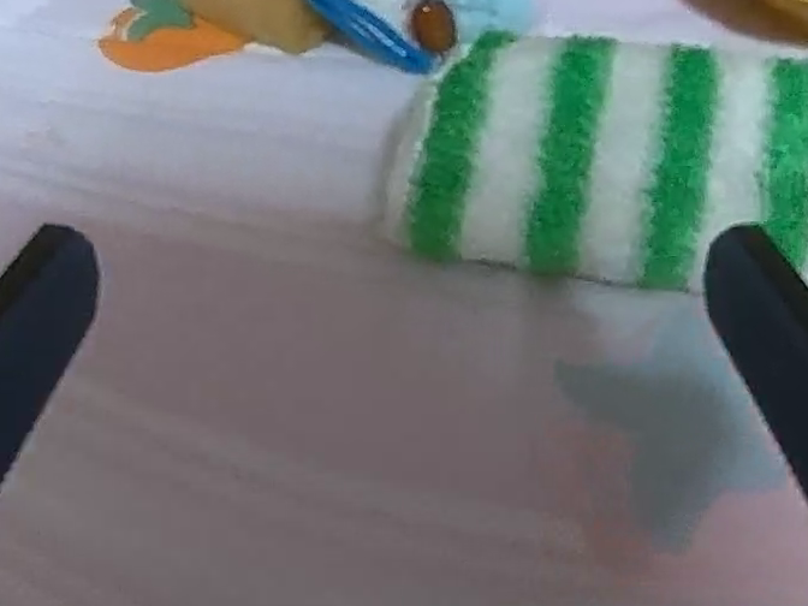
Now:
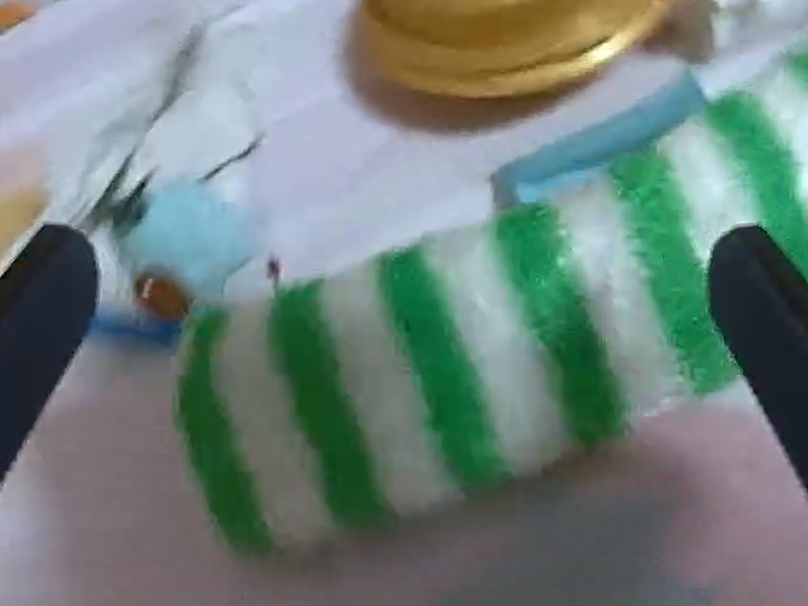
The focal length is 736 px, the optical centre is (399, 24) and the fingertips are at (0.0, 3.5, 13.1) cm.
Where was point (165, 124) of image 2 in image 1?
out of view
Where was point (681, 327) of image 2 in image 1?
out of view
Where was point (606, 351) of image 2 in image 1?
out of view
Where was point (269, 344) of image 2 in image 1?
[550, 66]
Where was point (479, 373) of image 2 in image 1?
[709, 170]
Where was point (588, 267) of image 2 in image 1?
out of view
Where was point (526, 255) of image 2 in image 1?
[789, 95]
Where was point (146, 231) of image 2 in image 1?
out of view
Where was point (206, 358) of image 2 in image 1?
[486, 57]
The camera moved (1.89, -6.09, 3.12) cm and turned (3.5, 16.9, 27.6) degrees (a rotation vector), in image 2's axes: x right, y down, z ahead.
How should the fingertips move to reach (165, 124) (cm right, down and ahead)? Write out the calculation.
Same point in image 1: out of view, so can't triangulate
Depth: about 27.2 cm
Right of the camera: about -9.0 cm
Down from the camera: about 3.8 cm
Offset = (right, down, depth) - fingertips = (-9.0, 3.8, 27.2) - (0.0, 3.5, 13.1) = (-9.0, 0.3, 14.1) cm
If I closed now, would that point be between the fingertips? no
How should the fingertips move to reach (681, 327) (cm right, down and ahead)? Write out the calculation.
Same point in image 1: out of view, so can't triangulate
Depth: about 15.0 cm
Right of the camera: about 6.5 cm
Down from the camera: about 7.0 cm
Offset = (right, down, depth) - fingertips = (6.5, 7.0, 15.0) - (0.0, 3.5, 13.1) = (6.5, 3.5, 1.9) cm
If I closed now, would that point be between the fingertips? no
